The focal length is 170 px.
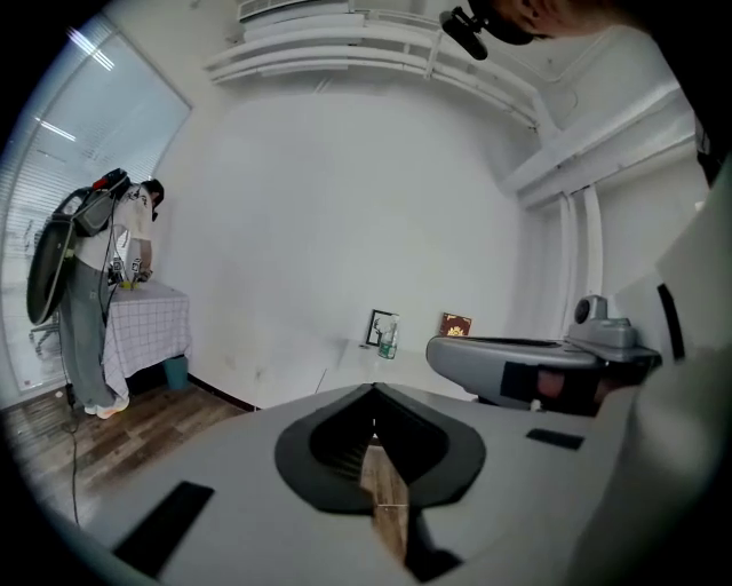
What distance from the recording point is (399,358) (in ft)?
2.702

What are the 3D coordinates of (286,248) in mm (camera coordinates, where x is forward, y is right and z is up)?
(956, -485, 286)

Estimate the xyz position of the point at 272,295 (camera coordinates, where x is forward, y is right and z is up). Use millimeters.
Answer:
(965, -573, 6)

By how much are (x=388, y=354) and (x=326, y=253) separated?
656 mm

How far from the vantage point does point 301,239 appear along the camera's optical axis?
3.134 feet

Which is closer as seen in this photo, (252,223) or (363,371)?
(363,371)

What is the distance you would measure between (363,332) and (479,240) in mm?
928

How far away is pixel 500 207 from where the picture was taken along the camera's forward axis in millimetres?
949

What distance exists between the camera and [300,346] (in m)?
0.973

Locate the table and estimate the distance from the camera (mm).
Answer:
(343, 375), 551 mm

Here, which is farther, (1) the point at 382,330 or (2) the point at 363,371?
(1) the point at 382,330

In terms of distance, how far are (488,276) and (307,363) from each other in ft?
4.126

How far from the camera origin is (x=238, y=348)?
38.20 inches

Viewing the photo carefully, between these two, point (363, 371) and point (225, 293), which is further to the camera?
point (225, 293)

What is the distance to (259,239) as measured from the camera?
3.117 feet

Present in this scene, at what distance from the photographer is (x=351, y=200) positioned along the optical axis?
0.949 metres

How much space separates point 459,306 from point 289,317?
40.03 inches

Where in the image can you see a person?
(109, 286)

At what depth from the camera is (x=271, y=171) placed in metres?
0.933
